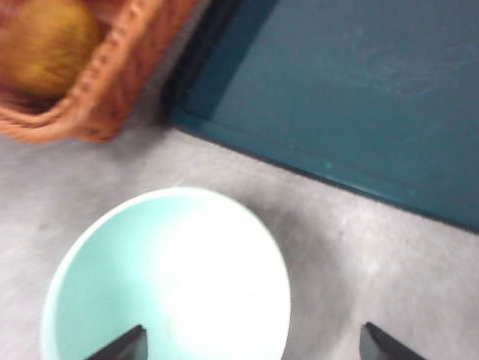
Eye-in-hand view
finger alignment to the brown oval fruit near x=50, y=39 (mm) ... left: 136 / up: 82
the mint-teal bowl near x=164, y=312 left-right offset from the gripper axis (mm) ... left: 52
gripper advance to level with the brown oval fruit near x=50, y=39 (mm) ... 224
forward reach from the jaw tips to the mint-teal bowl near x=164, y=312 (mm) ... 124
